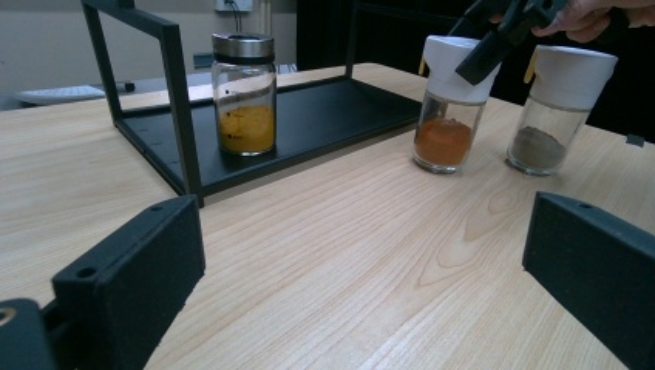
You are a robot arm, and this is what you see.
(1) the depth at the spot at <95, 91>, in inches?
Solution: 54.8 inches from the camera.
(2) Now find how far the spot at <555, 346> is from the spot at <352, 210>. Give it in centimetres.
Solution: Best guess: 19.7 centimetres.
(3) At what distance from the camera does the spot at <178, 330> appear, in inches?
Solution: The spot at <178, 330> sits about 8.5 inches away.
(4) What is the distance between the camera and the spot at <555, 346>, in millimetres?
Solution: I'd say 233 millimetres.
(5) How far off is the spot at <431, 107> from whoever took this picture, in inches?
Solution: I'd say 16.2 inches.
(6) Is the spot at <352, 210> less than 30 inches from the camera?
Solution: yes
